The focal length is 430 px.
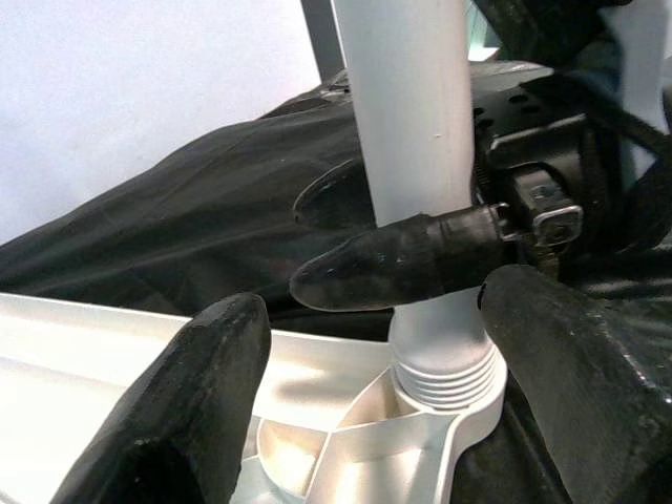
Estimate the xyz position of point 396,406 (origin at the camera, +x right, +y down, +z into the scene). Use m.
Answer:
(0.026, 0.073, 0.200)

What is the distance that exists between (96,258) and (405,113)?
1.234ft

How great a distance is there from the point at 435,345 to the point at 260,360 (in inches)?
3.45

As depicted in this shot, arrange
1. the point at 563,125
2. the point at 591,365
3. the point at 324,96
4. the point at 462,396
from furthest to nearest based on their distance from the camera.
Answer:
the point at 324,96 → the point at 462,396 → the point at 563,125 → the point at 591,365

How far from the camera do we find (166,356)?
7.1 cm

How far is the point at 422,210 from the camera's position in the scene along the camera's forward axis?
129mm

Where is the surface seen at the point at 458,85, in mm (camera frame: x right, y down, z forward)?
(31, -44, 114)

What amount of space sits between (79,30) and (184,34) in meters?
0.135

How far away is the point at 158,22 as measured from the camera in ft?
1.789

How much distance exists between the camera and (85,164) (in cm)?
50.9

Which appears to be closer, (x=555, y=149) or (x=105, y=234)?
(x=555, y=149)

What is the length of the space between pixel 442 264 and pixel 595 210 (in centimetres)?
5.1

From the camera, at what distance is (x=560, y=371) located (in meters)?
0.072

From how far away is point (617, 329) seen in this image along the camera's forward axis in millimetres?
67

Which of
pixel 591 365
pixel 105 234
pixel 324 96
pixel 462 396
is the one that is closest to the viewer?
pixel 591 365

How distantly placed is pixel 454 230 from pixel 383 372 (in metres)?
0.099

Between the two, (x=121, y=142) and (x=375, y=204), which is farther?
(x=121, y=142)

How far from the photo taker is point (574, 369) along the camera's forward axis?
6.8cm

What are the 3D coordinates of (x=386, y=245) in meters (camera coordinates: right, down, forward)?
(0.014, -0.002, 0.128)

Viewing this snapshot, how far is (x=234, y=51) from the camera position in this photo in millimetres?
645

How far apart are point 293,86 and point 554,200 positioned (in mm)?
705

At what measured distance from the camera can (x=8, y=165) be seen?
450 mm

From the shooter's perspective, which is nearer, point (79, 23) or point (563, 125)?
point (563, 125)
